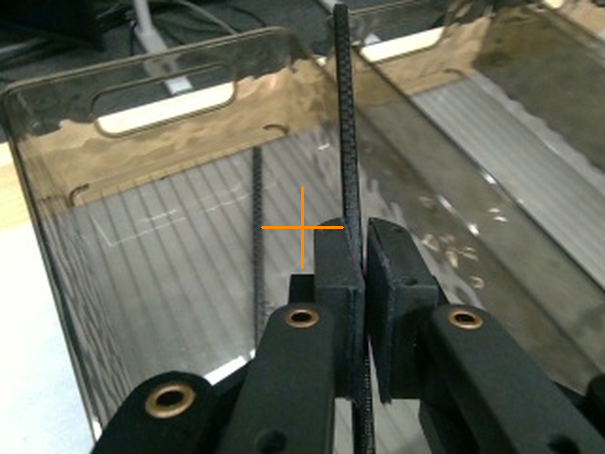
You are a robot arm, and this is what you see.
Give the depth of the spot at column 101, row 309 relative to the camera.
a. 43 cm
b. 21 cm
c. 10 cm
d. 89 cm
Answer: b
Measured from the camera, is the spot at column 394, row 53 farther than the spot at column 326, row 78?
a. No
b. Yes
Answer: b
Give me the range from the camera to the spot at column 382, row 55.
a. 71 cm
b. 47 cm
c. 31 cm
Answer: c
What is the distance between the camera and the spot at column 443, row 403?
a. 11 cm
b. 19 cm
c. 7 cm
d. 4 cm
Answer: c
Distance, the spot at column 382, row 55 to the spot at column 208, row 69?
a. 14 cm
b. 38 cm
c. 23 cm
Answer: a
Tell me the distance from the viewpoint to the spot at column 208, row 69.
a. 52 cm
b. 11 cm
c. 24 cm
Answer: c
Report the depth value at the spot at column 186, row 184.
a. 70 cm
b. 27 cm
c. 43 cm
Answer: b
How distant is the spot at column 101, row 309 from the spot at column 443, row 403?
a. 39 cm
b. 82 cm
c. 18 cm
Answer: c
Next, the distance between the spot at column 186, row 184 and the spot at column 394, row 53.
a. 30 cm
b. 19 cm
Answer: b
